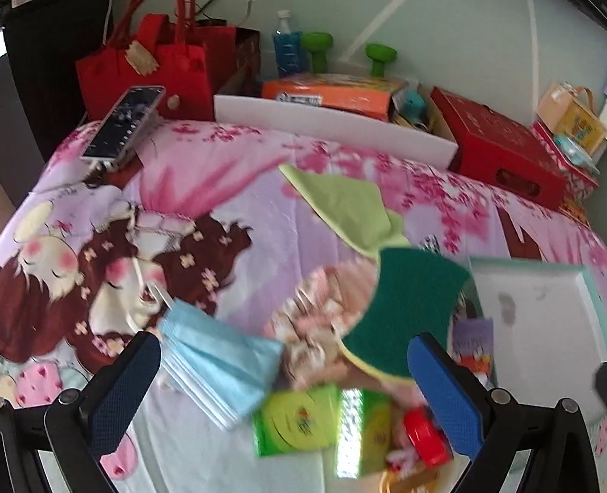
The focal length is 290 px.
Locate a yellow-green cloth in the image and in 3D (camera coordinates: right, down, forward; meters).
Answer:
[345,206], at (0.050, -0.046, 0.339)

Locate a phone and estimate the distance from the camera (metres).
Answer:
(123,123), 0.342 metres

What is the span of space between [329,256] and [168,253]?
0.159 meters

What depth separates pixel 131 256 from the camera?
25.6 centimetres

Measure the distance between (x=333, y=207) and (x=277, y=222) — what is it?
68 millimetres

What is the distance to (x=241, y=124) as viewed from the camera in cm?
44.9

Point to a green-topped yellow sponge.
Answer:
(407, 304)

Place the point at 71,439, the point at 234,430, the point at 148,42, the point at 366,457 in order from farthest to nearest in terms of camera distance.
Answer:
the point at 148,42, the point at 234,430, the point at 366,457, the point at 71,439

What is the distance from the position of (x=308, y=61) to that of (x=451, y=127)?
0.351m

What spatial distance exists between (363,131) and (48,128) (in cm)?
59.8

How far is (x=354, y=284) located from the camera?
0.263m

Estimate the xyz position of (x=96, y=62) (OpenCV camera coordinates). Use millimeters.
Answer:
(-368, -341, 353)

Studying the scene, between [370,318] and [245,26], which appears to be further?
[245,26]

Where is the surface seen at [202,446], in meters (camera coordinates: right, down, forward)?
(-0.072, 0.148, 0.170)

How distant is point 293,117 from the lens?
0.432 m

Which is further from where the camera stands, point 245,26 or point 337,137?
point 245,26

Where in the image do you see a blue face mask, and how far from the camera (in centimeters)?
(218, 364), 18.3 centimeters

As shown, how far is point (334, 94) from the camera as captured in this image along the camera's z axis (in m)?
0.431

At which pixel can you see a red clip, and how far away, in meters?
[424,438], 0.158 meters

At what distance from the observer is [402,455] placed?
156 millimetres

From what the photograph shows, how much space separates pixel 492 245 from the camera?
345mm

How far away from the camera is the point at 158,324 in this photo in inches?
8.79
